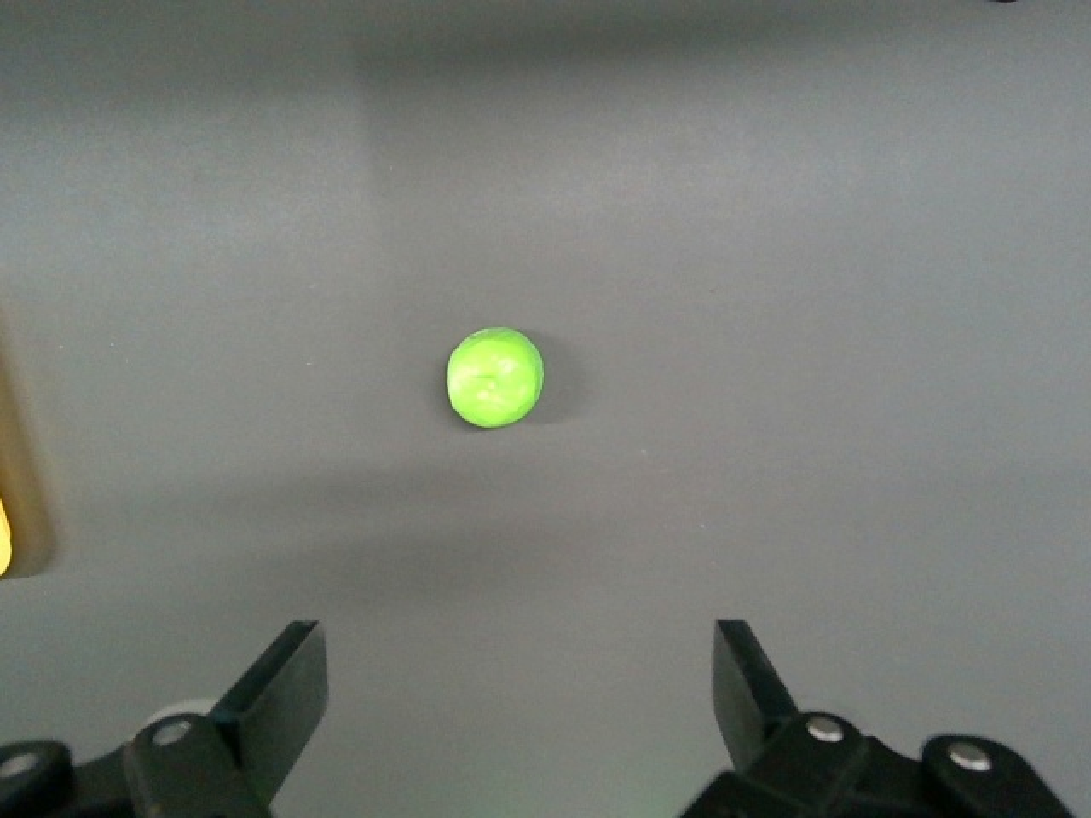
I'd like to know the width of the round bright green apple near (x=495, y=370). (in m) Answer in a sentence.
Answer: To grasp the round bright green apple near (x=495, y=370), the gripper must open about 0.073 m.
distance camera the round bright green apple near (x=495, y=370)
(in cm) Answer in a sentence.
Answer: From where the picture was taken, the round bright green apple near (x=495, y=370) is about 48.7 cm away.
